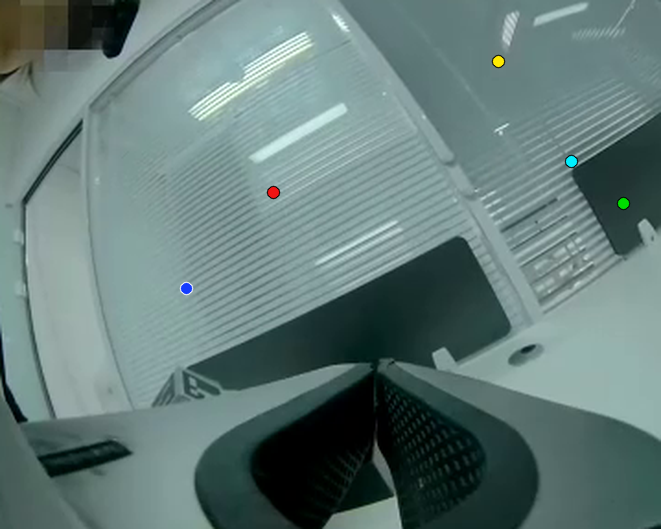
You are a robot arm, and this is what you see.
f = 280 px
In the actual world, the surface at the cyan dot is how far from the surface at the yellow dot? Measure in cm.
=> 32.7
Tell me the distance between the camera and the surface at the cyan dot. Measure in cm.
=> 46.1
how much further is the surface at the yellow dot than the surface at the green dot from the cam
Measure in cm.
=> 11.4
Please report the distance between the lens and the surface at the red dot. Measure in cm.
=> 71.0
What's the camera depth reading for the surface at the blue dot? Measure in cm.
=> 78.0
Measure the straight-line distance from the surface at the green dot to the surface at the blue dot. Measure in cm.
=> 113.6
